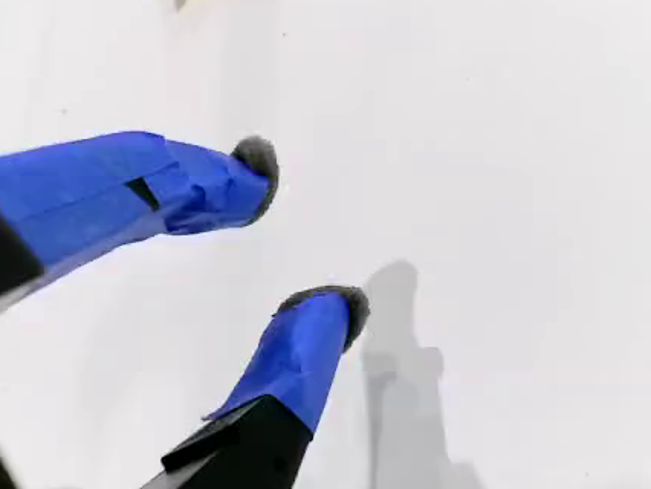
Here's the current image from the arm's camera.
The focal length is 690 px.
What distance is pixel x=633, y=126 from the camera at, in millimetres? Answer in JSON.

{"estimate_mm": 124}

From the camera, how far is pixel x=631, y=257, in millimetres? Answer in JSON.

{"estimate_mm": 121}

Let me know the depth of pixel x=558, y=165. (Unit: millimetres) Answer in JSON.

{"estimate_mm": 134}

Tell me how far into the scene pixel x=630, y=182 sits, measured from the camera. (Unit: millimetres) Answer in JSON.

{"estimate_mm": 123}

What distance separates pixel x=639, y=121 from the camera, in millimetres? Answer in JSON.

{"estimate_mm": 123}

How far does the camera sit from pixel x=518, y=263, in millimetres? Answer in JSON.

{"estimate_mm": 138}

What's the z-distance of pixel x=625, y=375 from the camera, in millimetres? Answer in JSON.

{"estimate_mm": 119}

